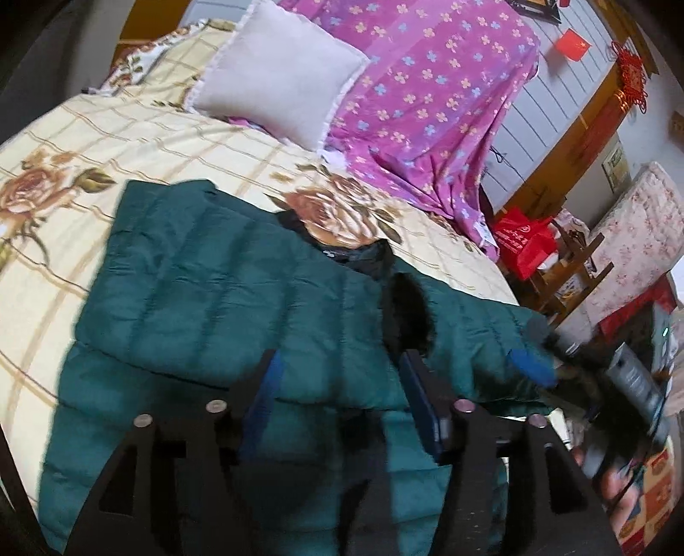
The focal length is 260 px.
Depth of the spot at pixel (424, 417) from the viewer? 3.1 in
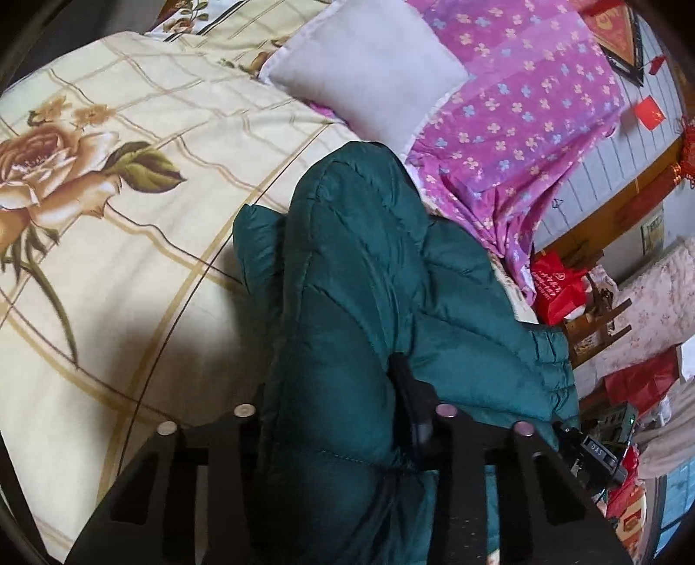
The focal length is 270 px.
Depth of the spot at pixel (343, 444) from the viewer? 2.7 in
